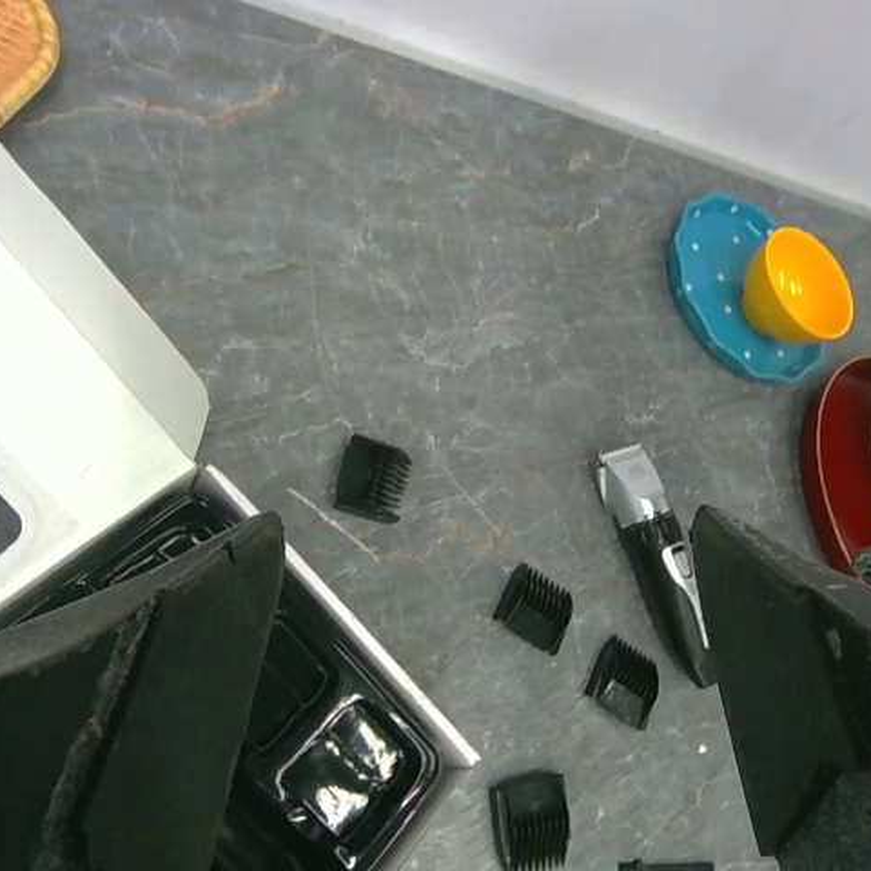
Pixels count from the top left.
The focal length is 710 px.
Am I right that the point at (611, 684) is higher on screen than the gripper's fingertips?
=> no
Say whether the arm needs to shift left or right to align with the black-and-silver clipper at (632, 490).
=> right
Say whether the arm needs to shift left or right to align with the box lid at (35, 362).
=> left
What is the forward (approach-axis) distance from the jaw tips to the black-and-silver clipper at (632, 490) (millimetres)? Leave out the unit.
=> 214
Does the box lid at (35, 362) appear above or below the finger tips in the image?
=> above
